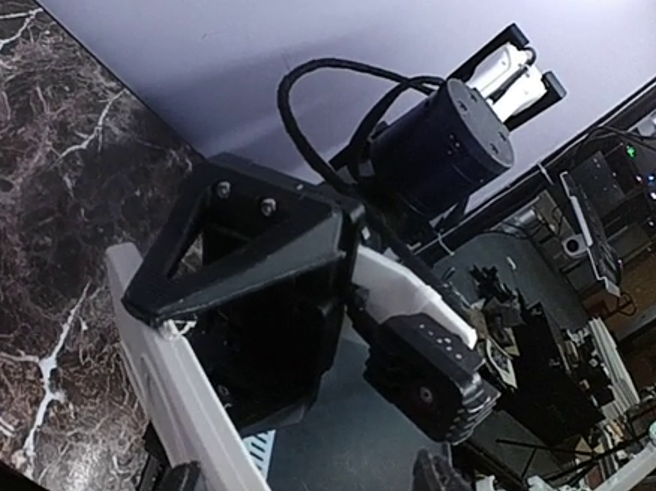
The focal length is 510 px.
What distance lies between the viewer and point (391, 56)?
26.58 inches

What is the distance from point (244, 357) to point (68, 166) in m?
0.360

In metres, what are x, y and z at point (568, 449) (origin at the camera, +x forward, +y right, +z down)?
(3.731, 1.996, 1.705)

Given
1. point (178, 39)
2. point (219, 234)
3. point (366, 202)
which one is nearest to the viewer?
point (219, 234)

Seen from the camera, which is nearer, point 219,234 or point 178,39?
point 219,234

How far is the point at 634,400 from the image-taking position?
491.4 cm

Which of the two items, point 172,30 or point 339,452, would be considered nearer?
point 339,452

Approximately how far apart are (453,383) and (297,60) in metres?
0.599

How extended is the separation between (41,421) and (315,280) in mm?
265

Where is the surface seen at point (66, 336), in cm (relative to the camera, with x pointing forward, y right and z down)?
(39.2, -21.9, 7.9)

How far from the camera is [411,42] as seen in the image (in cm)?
66.2

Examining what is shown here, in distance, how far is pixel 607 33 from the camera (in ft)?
2.048

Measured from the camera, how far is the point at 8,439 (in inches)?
11.89

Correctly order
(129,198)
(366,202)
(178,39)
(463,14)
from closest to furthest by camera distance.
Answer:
(366,202), (129,198), (463,14), (178,39)

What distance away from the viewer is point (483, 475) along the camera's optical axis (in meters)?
0.827

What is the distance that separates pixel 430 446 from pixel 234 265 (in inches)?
27.52

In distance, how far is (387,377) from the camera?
0.208 meters

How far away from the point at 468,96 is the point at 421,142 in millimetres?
43

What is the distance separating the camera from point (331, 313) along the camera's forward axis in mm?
226

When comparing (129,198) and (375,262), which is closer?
(375,262)

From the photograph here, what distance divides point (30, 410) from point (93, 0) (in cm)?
59.5

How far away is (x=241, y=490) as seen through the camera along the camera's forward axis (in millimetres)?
109

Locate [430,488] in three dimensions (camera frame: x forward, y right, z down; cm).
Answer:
(8.3, 1.8, 4.3)
